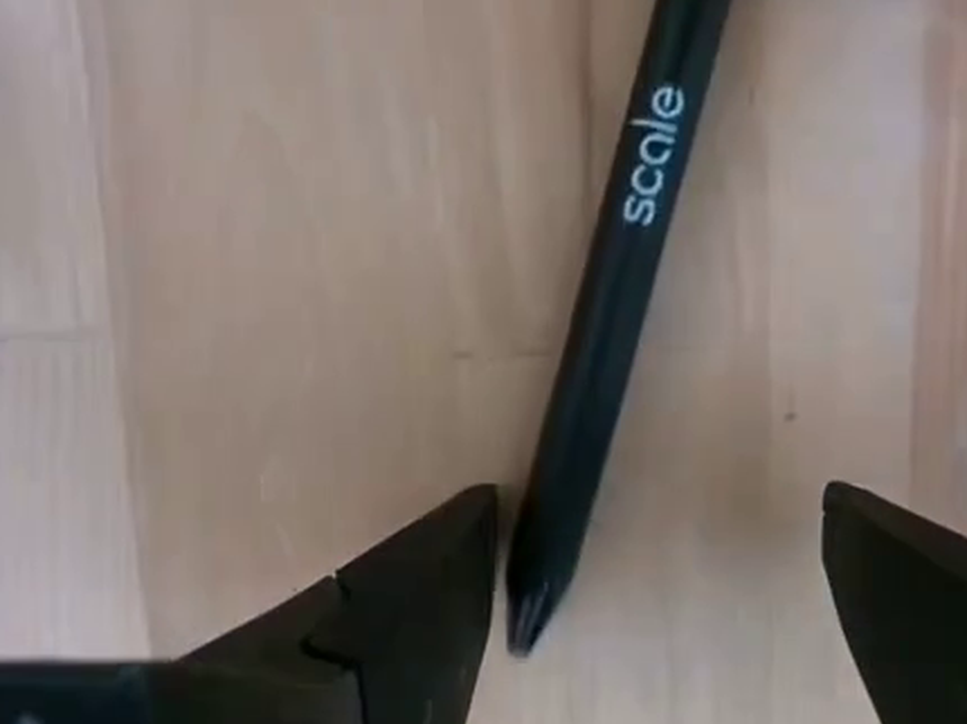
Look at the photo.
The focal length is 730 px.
* **lateral gap to the black pen at (691, 46):** 0.2 centimeters right
* **EE vertical move in image to aim at the black pen at (691, 46):** Up
* **the black pen at (691, 46) distance from viewpoint:** 8.9 centimeters
